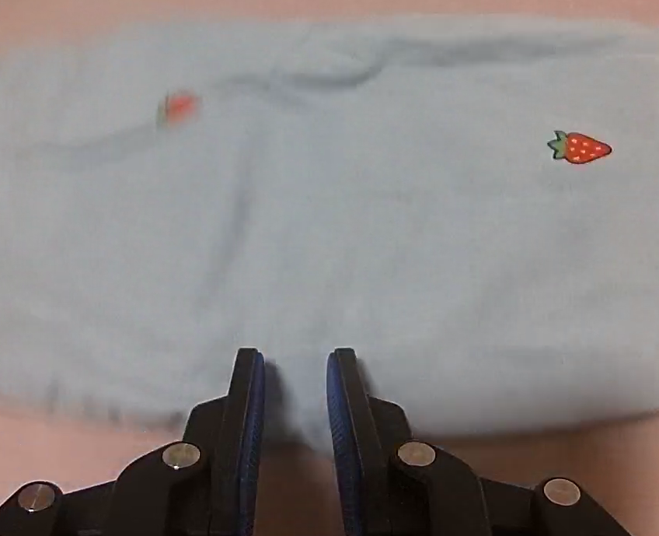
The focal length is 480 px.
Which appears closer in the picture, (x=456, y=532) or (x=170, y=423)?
(x=456, y=532)

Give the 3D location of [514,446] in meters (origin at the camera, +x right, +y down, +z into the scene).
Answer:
(0.045, 0.043, 0.105)

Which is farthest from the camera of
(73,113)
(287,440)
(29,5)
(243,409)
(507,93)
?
(29,5)

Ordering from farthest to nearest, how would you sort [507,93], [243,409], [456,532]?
1. [507,93]
2. [243,409]
3. [456,532]

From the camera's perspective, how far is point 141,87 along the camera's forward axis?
0.188 m

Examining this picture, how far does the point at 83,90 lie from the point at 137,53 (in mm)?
33

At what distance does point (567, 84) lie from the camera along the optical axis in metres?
0.145

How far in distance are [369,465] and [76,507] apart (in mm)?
51

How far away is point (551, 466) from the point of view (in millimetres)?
101

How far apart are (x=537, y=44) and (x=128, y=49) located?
19.2 centimetres

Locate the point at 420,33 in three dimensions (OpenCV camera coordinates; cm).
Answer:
(3.7, -9.0, 16.8)

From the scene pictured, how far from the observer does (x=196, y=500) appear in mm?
70

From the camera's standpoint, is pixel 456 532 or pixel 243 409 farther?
pixel 243 409

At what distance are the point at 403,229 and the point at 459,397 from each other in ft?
0.160

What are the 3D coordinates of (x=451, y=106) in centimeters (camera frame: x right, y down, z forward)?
(4.1, -5.3, 14.9)

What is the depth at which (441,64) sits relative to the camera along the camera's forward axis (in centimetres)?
16.1

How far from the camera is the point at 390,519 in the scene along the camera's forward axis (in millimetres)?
69

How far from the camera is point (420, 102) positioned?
0.502 feet

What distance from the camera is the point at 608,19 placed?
16.1cm

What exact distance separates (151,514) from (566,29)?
20.5 cm

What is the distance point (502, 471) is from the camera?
0.104 m

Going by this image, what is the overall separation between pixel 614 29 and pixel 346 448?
0.188 m

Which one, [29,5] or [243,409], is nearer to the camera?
[243,409]
